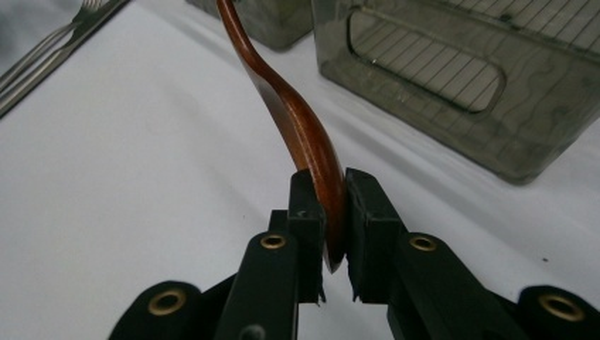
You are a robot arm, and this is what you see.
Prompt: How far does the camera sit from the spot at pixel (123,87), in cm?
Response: 25 cm from the camera.

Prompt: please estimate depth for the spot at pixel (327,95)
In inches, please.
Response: Maybe 8 in.

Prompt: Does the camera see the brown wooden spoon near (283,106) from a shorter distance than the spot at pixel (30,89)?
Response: Yes.

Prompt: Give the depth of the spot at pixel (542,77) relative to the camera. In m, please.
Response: Looks like 0.11 m.

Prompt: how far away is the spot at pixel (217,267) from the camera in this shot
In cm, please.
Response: Approximately 16 cm.

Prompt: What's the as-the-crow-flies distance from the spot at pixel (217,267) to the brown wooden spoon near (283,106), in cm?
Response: About 9 cm, straight-line.

